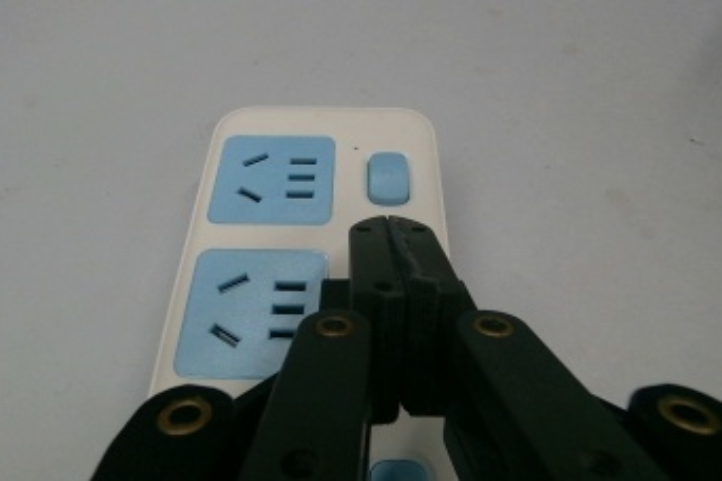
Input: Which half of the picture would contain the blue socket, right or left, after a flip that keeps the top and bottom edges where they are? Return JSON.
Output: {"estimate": "right"}
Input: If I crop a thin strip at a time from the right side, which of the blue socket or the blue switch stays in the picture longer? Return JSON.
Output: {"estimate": "the blue socket"}
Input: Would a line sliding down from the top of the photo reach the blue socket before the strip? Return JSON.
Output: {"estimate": "no"}
